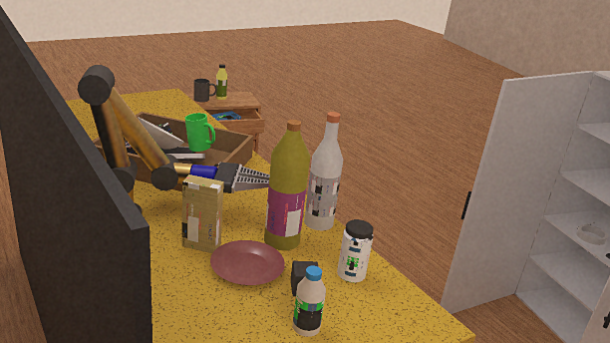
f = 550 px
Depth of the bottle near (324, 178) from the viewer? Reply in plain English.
The distance from the camera to the bottle near (324, 178) is 4.4 ft.
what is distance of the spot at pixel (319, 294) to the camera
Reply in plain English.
The estimated depth of the spot at pixel (319, 294) from the camera is 3.4 ft.
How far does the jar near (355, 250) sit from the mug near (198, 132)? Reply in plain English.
In the real scene, the mug near (198, 132) and the jar near (355, 250) are separated by 2.2 ft, point to point.
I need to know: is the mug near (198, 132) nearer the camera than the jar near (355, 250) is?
No.
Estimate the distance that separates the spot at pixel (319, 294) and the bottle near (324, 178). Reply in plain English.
The direct distance between the spot at pixel (319, 294) and the bottle near (324, 178) works out to 1.2 ft.
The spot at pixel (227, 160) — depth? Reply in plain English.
The spot at pixel (227, 160) lies at roughly 5.1 ft from the camera.
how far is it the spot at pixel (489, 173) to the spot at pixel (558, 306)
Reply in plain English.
distance from the spot at pixel (489, 173) to the spot at pixel (558, 306) is roughly 2.5 ft
